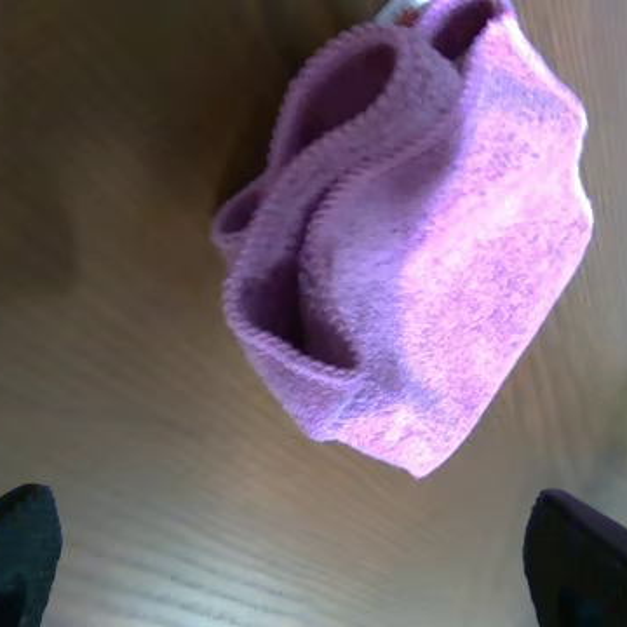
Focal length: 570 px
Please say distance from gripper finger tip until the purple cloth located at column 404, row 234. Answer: 0.094 m
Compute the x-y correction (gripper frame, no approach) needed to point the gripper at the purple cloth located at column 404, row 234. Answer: 0.034 m right, 0.022 m up
